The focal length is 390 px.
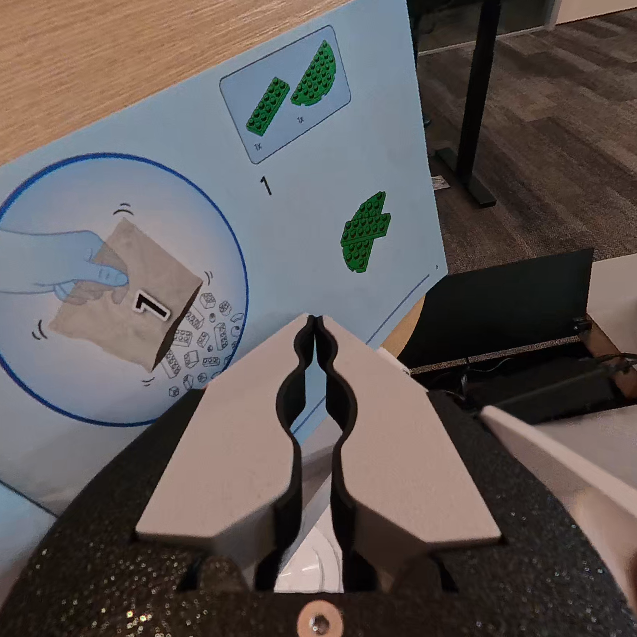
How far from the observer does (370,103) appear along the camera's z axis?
15.9 centimetres

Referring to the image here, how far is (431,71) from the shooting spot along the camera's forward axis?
3056 millimetres

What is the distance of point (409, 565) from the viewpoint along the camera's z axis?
0.056m

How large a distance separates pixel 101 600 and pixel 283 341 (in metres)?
0.074

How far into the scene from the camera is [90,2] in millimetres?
91

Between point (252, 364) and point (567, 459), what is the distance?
4.37 inches

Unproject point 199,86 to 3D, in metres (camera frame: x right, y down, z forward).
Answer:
(-0.031, -0.060, 0.110)

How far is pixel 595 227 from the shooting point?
1.613 m

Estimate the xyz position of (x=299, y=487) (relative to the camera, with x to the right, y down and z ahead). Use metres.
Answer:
(-0.004, 0.034, 0.072)

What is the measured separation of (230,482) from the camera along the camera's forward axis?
7.0 cm

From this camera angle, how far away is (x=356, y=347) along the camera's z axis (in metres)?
0.112

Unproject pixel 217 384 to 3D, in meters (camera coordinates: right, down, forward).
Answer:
(-0.026, 0.018, 0.096)

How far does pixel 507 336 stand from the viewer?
16.02 inches

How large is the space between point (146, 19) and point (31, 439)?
10.1cm

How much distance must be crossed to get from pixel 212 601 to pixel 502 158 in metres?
2.377

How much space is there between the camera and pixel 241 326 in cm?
12.9
